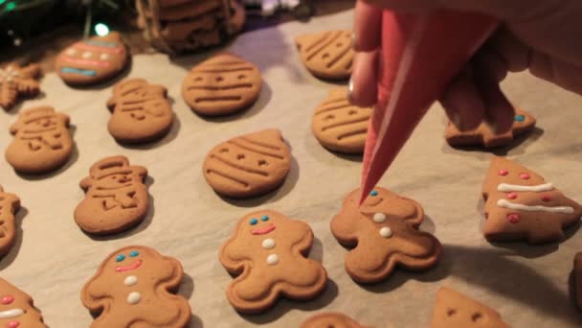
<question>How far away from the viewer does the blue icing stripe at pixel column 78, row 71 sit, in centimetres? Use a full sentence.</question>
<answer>Seen from the camera, the blue icing stripe at pixel column 78, row 71 lies at a depth of 80.9 cm.</answer>
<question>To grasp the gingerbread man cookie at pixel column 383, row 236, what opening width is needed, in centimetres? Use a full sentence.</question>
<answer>In reality, the gingerbread man cookie at pixel column 383, row 236 is 6.1 cm wide.</answer>
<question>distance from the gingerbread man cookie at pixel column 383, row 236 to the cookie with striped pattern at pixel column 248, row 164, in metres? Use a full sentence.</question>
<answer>The straight-line distance between the gingerbread man cookie at pixel column 383, row 236 and the cookie with striped pattern at pixel column 248, row 164 is 0.121 m.</answer>
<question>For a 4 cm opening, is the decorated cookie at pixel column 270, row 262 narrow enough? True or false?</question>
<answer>False.</answer>
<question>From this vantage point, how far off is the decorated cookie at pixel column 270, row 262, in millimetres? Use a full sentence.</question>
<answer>Relative to the camera, the decorated cookie at pixel column 270, row 262 sits at a depth of 623 mm.</answer>
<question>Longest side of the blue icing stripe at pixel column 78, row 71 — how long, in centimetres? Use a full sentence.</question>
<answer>Measured along its longest side, the blue icing stripe at pixel column 78, row 71 is about 3.0 cm.</answer>
